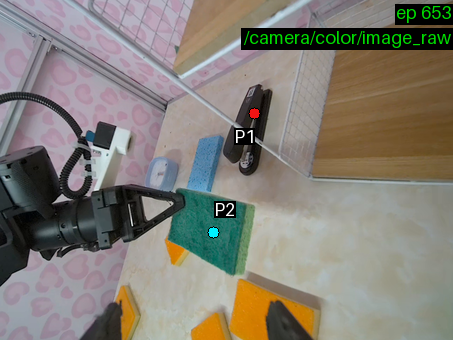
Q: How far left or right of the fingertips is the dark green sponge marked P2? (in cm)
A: 2.5 centimeters right
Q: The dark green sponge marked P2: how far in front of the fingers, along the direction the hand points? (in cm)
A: 15.0 centimeters
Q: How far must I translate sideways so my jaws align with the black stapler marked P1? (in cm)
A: 11.6 centimeters right
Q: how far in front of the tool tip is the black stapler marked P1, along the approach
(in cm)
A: 37.4 centimeters
